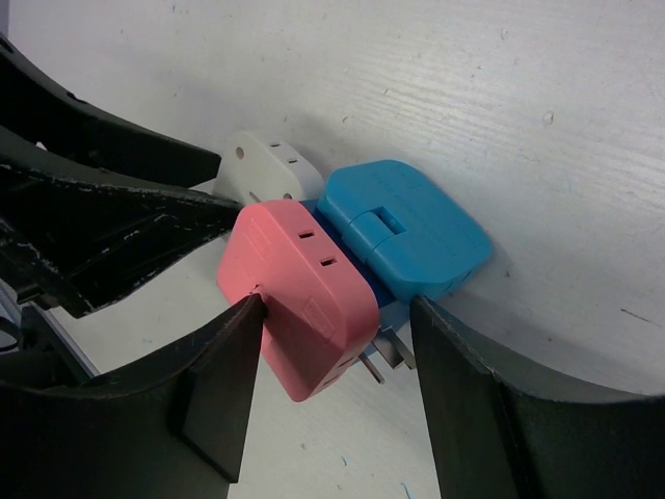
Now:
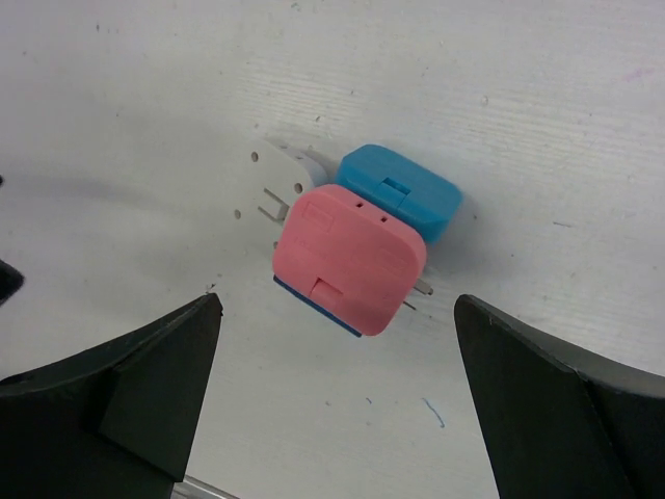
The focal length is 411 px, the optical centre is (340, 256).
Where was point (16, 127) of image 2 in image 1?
[106, 99]
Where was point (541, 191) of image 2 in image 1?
[611, 260]
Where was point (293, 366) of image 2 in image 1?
[278, 392]
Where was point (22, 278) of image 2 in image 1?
moved
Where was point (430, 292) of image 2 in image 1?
hidden
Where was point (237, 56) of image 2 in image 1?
[279, 42]
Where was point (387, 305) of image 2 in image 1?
[312, 368]
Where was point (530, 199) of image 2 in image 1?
[591, 267]
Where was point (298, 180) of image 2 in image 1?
[287, 188]
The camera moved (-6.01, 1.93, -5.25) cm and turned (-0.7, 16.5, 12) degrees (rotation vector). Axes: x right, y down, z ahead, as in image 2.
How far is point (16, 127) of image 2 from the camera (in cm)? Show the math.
Same point in image 1: (106, 99)
Lens distortion: small
Corrected for the turn = (106, 99) rotated by (0.7, -16.5, -12) degrees = (-129, 131)
Shift in x = -129 - 16 = -145 px
Pixels from centre = -129 - 340 = -469 px
Depth = (focal length * move right - pixels from centre * move ahead) / shift = (411 * (-6.01) - (-469) * (-5.25)) / (-145) = (-2470.11 - 2462.25) / (-145) = -4932.36 / (-145) = 34.0 cm
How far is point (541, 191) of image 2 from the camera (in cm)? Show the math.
Same point in image 1: (611, 260)
Lens distortion: small
Corrected for the turn = (611, 260) rotated by (0.7, -16.5, -12) degrees = (461, 217)
Shift in x = 461 - 541 = -80 px
Pixels from centre = 461 - 340 = 121 px
Depth = (focal length * move right - pixels from centre * move ahead) / shift = (411 * (-6.01) - 121 * (-5.25)) / (-80) = (-2470.11 - (-635.25)) / (-80) = -1834.86 / (-80) = 22.9 cm
